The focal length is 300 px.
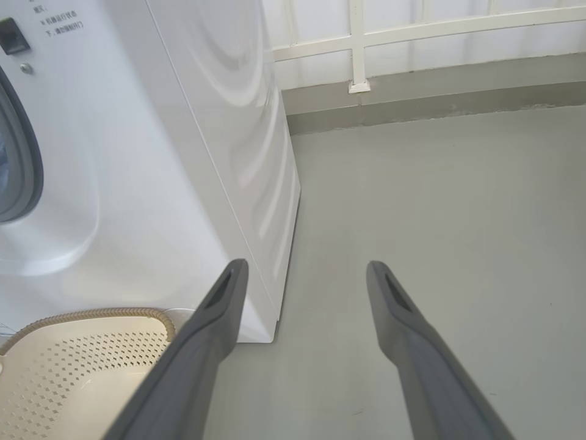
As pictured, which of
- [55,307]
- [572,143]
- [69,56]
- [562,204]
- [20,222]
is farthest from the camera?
[572,143]

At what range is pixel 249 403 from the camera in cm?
41.5

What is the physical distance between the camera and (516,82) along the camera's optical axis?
86.0cm

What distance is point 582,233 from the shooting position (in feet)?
1.649

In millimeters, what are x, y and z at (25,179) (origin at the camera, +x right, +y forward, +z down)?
(-271, 298, -41)

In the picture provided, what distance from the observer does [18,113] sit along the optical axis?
0.251 meters

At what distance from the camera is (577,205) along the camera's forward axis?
549 millimetres

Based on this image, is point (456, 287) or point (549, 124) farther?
point (549, 124)

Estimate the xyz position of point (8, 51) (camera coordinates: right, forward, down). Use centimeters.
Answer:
(-21.1, 21.2, -12.5)

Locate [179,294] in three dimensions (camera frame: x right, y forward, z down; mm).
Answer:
(-146, 387, 96)

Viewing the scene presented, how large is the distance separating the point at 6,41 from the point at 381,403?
0.516 m

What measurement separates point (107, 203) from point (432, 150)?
0.772 meters

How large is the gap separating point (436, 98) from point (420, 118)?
7.3 cm

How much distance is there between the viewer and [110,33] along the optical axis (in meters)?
0.185

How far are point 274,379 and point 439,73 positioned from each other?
107.3 centimetres

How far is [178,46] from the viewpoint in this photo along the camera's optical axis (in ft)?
0.810

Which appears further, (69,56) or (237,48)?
(237,48)

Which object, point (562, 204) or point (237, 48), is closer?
point (237, 48)

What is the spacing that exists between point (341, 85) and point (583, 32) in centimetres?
80.1

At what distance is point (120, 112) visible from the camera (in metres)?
0.220

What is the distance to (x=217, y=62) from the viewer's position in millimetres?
317

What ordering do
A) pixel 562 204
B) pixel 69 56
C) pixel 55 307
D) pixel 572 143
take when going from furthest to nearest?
1. pixel 572 143
2. pixel 562 204
3. pixel 55 307
4. pixel 69 56

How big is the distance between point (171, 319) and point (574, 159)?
0.884m
